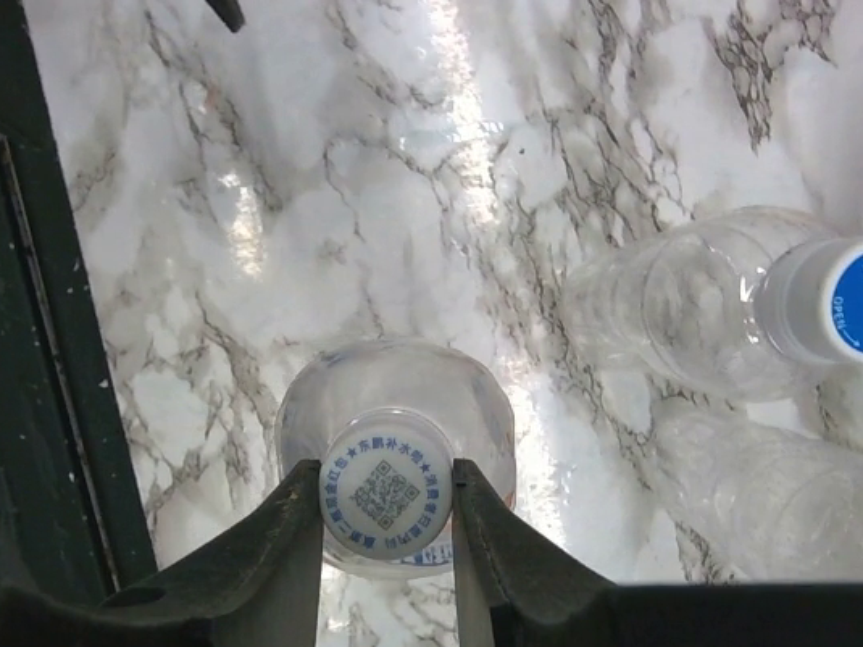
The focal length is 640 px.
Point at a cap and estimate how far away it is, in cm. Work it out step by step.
Pixel: (384, 483)
Edge pixels: (386, 410), (386, 559)
Apparent span = 559 − 410 = 149 px
Actual span ≈ 3.1 cm
Distance from the camera = focal length × actual span / apparent span = 640 × 3.1 / 149 = 13.3 cm
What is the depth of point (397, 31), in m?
0.335
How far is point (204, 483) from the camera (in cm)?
37.4
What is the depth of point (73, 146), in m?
0.349
